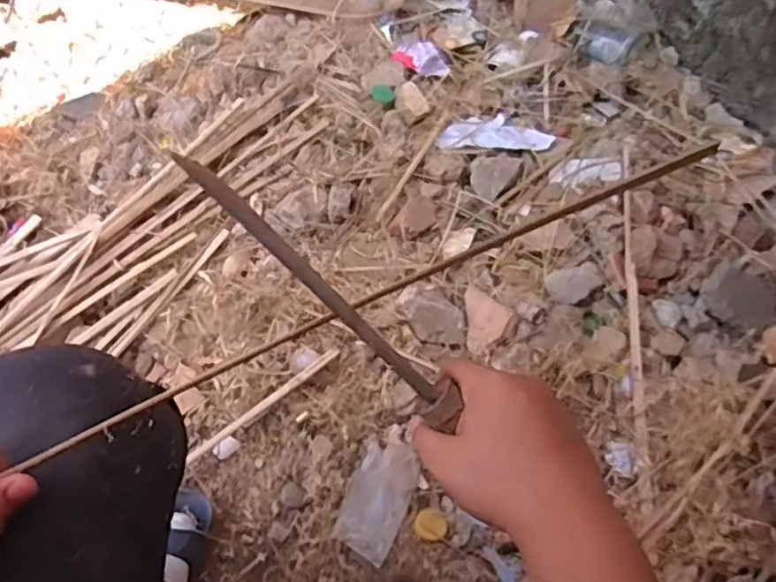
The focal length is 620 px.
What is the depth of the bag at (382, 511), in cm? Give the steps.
Edge pixels: (403, 442), (354, 552)
True size: about 15.3 cm
Size in pixels = sqrt((403 - 354)^2 + (552 - 442)^2) = 120 px
Distance = focal length * true size / size in pixels = 620 * 15.3 / 120 = 79.0 cm
